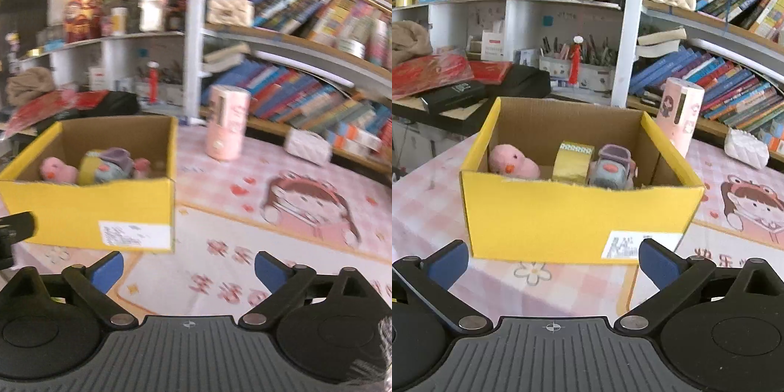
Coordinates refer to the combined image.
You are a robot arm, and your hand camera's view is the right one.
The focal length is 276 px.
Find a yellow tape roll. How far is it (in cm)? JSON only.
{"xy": [572, 161], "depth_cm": 34.5}
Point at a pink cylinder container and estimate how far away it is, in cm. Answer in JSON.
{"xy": [680, 113], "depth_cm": 48.4}
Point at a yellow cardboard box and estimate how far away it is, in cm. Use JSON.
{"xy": [572, 219], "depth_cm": 26.3}
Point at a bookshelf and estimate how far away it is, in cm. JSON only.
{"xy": [738, 83], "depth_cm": 62.6}
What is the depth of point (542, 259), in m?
0.296
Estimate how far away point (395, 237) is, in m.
0.362
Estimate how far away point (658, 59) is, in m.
0.711
